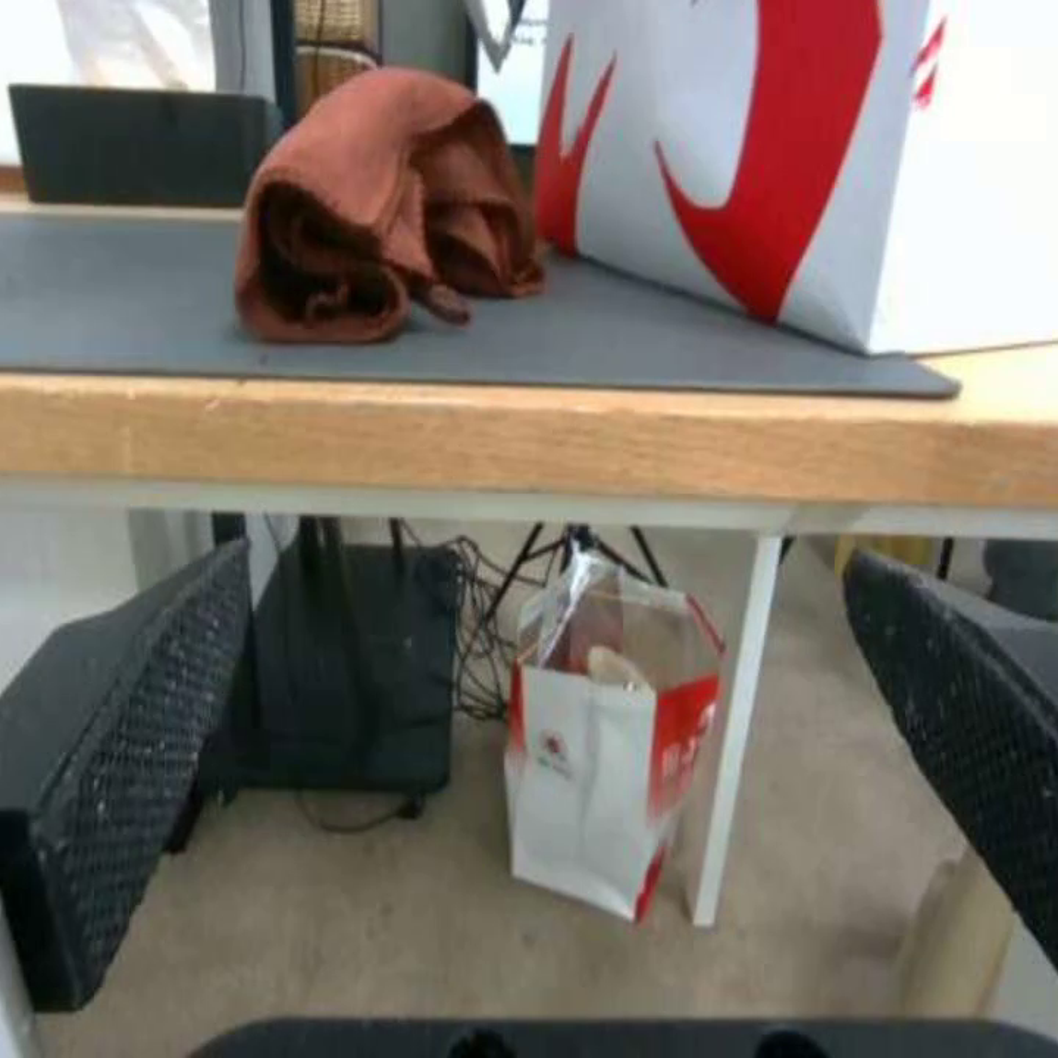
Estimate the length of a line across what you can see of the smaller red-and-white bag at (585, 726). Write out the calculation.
Real span ≈ 28.7 cm
Opposite edges: (508, 699), (698, 766)
Apparent span = sqrt((698 - 508)^2 + (766 - 699)^2) = 201 px
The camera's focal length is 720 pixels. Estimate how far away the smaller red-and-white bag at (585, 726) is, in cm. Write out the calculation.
Depth = focal length * real span / apparent span = 720 * 28.7 / 201 = 102.8 cm
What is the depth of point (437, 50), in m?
2.459
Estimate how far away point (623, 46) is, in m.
0.364
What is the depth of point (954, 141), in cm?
26.4
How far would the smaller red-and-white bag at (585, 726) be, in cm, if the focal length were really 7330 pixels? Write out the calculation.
Depth = focal length * real span / apparent span = 7330 * 28.7 / 201 = 1046.6 cm
